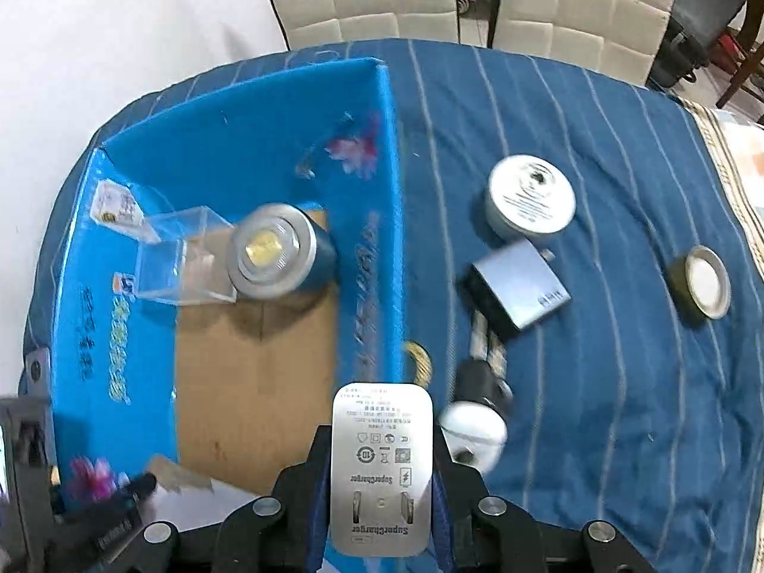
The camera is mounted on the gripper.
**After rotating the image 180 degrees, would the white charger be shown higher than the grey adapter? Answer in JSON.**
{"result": "yes"}

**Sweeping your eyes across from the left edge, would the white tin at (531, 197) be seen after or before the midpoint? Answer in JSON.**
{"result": "after"}

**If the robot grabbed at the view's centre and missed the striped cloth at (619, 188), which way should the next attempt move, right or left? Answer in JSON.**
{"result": "right"}

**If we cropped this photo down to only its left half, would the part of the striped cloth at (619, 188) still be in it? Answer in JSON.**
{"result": "no"}

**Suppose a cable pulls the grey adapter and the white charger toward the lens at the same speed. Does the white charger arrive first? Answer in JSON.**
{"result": "yes"}

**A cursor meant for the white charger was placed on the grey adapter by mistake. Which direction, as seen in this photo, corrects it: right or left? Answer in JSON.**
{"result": "left"}

